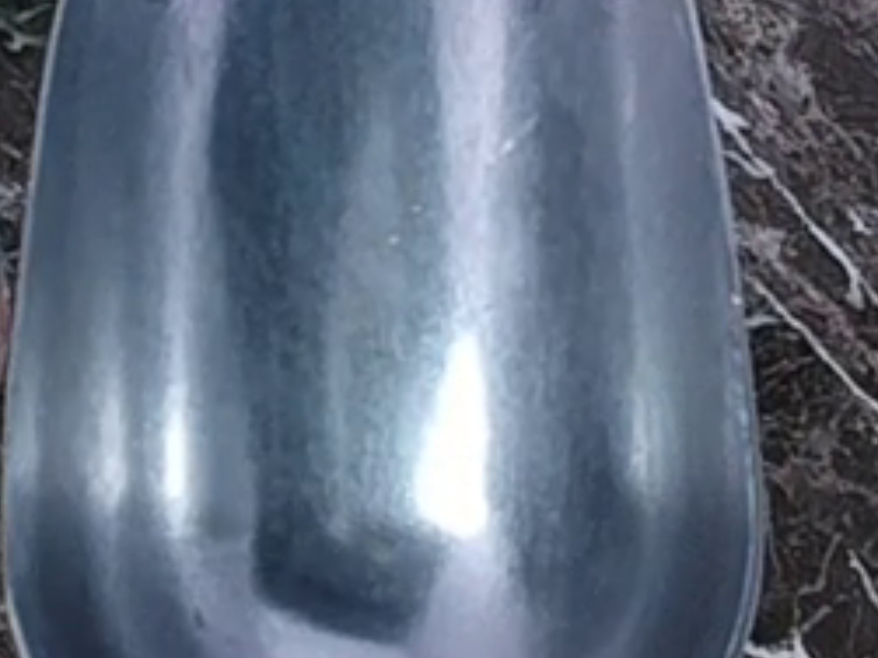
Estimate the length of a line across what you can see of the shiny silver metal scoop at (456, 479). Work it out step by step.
True size ≈ 6.4 cm
Endpoints: (8, 479), (757, 479)
Apparent size = 757 − 8 = 749 px
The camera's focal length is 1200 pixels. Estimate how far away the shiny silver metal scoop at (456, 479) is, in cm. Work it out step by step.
Distance = focal length × true size / apparent size = 1200 × 6.4 / 749 = 10.3 cm
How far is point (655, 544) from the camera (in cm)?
9.9
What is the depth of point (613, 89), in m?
0.105
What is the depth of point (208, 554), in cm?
9.6
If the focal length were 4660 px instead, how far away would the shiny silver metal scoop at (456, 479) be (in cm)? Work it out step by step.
Distance = focal length × true size / apparent size = 4660 × 6.4 / 749 = 39.8 cm
